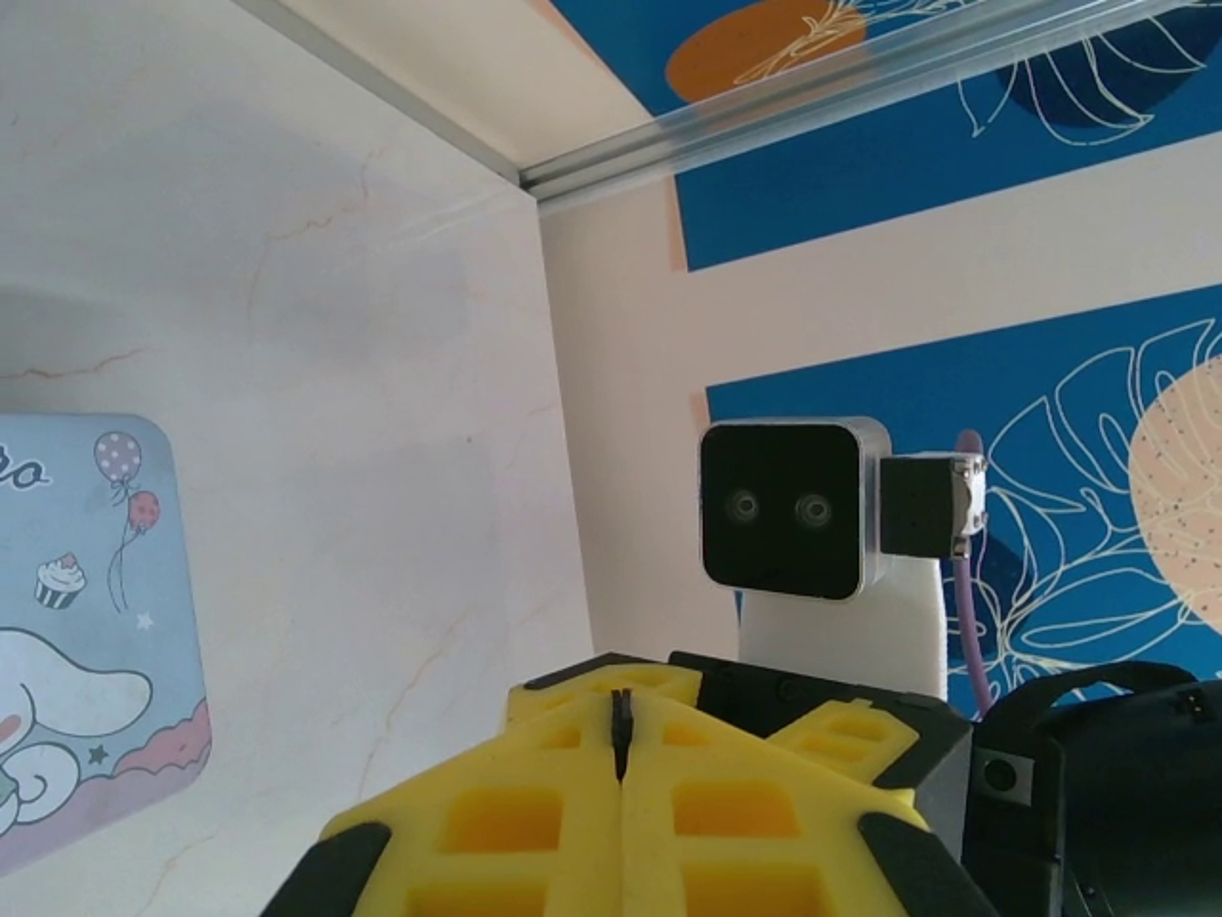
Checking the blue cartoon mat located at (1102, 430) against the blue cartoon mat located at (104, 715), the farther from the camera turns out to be the blue cartoon mat located at (1102, 430).
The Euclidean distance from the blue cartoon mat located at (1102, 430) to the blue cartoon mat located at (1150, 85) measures 10 in.
